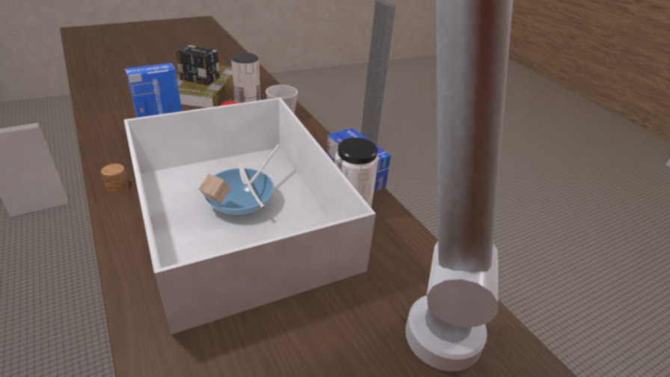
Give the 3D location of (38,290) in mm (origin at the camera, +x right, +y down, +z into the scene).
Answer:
(-1178, 406, 1751)

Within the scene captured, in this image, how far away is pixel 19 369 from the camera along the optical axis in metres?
1.488

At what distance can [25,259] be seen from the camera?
6.157 ft

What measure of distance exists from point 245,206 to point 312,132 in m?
0.314

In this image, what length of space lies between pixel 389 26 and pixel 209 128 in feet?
5.017

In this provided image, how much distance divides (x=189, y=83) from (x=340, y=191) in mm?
645

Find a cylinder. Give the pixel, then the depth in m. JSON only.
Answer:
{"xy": [115, 179], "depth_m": 0.798}

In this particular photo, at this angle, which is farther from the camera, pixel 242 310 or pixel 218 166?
pixel 218 166

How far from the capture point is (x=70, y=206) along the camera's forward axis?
2166 mm

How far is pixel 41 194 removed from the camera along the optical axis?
2.083 meters

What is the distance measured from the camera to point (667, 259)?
83.52 inches

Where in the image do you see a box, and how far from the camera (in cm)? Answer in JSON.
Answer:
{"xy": [198, 64], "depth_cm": 111.8}

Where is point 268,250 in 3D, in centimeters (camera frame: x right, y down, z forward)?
(-8.8, 8.2, 57.9)

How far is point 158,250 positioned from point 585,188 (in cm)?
254.7

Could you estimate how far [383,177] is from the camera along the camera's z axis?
86.6 centimetres

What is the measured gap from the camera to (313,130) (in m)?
1.055

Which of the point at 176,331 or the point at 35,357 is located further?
the point at 35,357

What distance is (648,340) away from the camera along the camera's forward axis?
173.9cm

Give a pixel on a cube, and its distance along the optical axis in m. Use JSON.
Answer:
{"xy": [214, 188], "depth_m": 0.733}

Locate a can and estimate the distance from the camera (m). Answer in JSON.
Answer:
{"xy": [246, 77], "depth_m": 1.078}

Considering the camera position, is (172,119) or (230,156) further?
(230,156)
